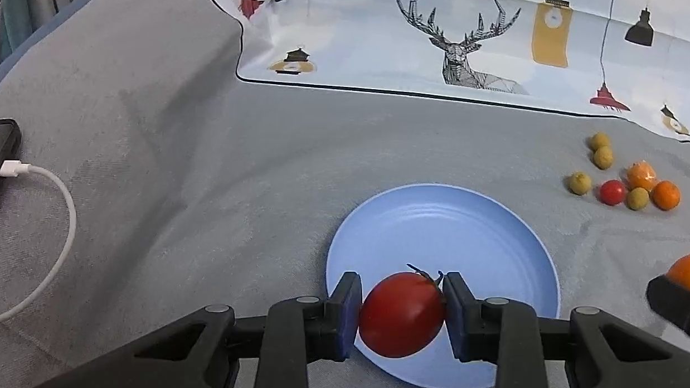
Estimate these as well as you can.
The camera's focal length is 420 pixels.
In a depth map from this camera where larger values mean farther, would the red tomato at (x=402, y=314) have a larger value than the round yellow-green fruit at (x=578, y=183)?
no
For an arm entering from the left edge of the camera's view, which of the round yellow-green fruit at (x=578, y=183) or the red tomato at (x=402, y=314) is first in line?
the red tomato
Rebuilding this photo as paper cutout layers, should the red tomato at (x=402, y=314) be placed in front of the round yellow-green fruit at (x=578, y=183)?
yes
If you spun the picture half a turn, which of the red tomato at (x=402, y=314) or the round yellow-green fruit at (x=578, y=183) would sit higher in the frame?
the red tomato
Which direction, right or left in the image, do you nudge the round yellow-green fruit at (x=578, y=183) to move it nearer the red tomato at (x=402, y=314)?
left
